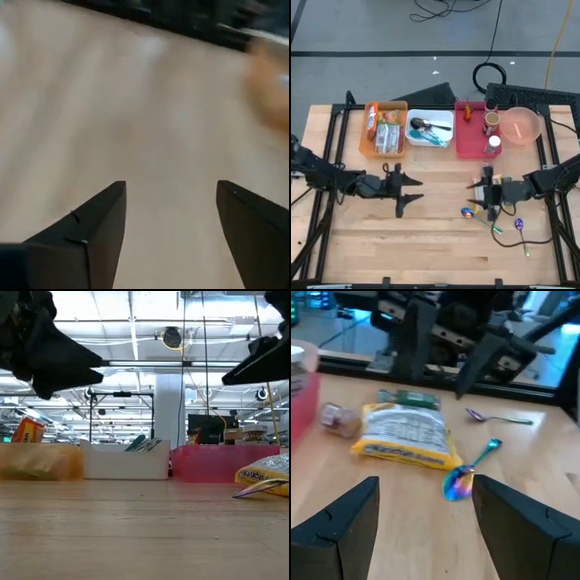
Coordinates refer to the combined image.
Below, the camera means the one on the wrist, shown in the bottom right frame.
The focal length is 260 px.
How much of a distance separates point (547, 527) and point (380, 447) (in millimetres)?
281

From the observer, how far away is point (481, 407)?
1.793 feet

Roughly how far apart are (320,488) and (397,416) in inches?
5.48

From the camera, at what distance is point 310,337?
144.29 inches

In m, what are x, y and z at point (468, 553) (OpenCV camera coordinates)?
(0.030, 0.112, 0.252)

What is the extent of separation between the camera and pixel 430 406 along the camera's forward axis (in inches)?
16.68

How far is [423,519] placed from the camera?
27.4 centimetres

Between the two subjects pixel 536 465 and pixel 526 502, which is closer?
pixel 526 502

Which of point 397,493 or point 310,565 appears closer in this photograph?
point 310,565

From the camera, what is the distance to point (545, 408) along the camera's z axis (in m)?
0.595

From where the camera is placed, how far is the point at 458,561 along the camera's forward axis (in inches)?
9.49

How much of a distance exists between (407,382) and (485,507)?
1.693 ft

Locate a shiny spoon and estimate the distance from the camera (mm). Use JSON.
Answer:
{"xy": [465, 475], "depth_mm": 327}

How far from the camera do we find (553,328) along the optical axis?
21.09 inches

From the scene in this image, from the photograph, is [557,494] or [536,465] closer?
[557,494]

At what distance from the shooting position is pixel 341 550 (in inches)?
2.26

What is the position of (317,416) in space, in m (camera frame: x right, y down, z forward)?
(-0.197, -0.033, 0.411)

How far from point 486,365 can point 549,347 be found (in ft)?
1.944
